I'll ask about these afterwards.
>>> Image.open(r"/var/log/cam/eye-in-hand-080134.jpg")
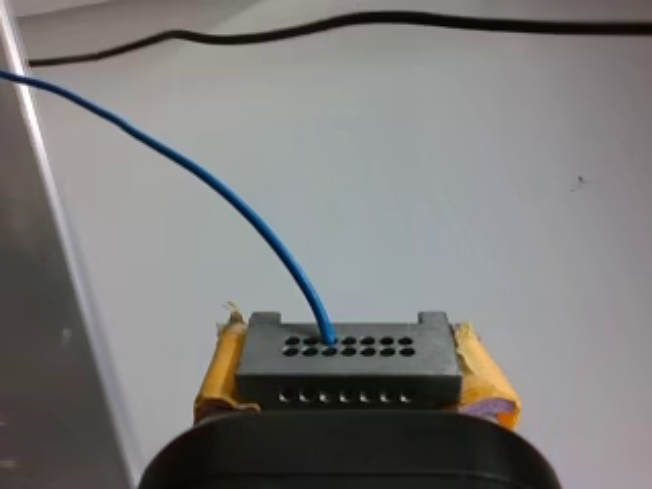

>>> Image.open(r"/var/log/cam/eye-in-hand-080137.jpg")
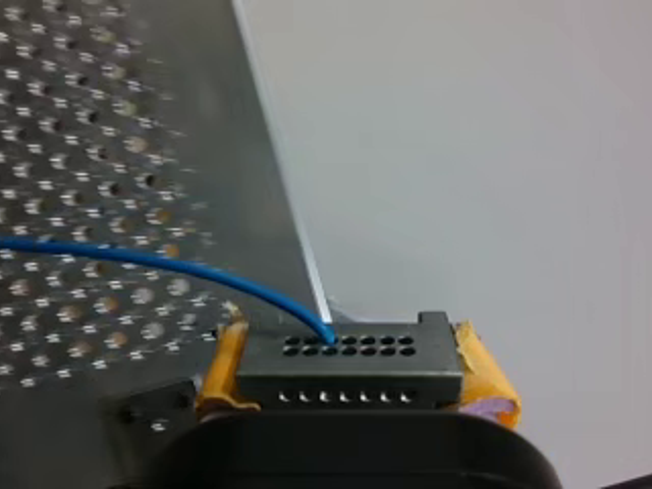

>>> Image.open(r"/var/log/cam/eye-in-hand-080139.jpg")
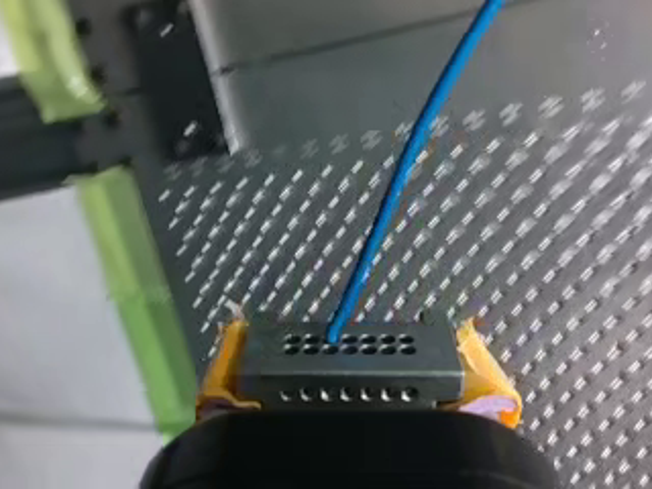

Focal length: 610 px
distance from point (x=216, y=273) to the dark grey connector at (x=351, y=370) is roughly 329mm
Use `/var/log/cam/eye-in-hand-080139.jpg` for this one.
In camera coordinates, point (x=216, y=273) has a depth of 428mm.
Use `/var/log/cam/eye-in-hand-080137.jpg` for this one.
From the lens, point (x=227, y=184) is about 338mm away.
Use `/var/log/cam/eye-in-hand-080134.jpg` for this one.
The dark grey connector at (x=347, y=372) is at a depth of 102mm.
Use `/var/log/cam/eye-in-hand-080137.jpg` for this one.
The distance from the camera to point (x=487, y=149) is 361mm.
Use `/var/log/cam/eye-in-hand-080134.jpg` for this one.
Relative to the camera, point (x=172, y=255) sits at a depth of 1075mm.
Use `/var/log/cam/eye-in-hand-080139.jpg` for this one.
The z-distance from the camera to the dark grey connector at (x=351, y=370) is 109mm.
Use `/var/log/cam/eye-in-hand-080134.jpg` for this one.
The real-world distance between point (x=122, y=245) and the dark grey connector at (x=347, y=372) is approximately 1028mm.
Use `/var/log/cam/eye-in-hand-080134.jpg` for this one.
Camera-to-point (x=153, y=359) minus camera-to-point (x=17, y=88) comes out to 686mm.
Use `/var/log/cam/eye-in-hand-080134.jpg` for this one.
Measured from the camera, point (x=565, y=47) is 1330mm away.
